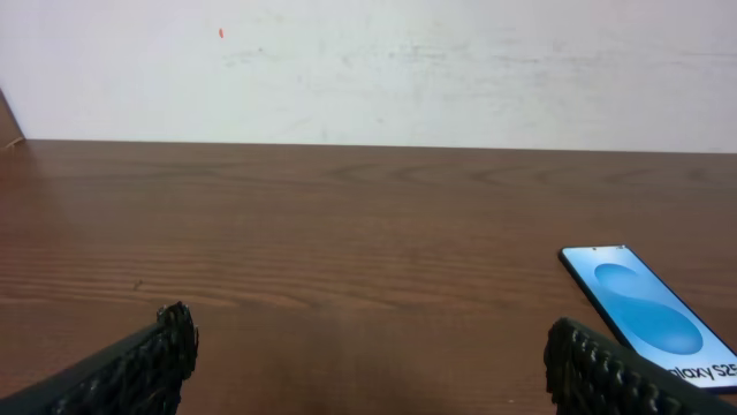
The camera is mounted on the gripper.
How far should the hand move laterally to line up with the phone (mm)?
Answer:
right: 230
Along the approach direction, how far must the gripper still advance to reach the phone (mm)? Just the number.
Answer:
159
